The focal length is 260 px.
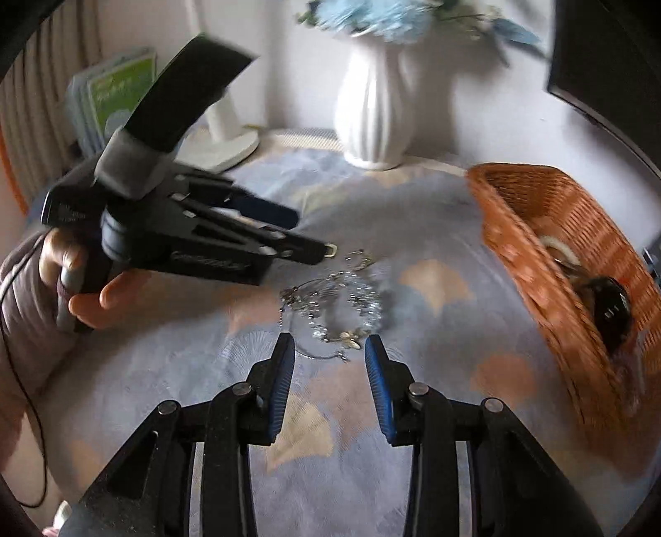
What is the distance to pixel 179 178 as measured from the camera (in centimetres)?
14.4

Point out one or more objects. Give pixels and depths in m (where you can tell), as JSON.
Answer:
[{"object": "wicker basket", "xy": [551, 248]}, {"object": "gold earring", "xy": [331, 249]}, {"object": "white ribbed vase", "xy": [372, 111], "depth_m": 0.227}]

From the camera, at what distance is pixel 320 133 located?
0.354 meters

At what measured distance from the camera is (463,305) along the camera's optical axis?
172 millimetres

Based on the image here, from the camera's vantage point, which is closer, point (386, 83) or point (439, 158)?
point (386, 83)

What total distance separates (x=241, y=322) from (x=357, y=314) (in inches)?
3.23

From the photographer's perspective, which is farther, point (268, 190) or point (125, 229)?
point (268, 190)

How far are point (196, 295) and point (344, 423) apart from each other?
5.87 inches

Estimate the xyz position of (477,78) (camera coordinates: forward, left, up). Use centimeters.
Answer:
(21.8, -18.7, 24.5)

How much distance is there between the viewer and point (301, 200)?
25.9cm

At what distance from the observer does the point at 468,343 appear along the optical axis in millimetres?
153

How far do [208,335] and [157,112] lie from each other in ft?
0.484

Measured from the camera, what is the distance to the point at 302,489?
0.101 meters

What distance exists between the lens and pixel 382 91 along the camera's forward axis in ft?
0.700

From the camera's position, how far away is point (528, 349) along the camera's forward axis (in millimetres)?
142

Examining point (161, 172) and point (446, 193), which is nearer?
point (161, 172)

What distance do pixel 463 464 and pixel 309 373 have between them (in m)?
0.114

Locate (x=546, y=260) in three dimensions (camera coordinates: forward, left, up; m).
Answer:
(0.117, -0.134, 0.006)
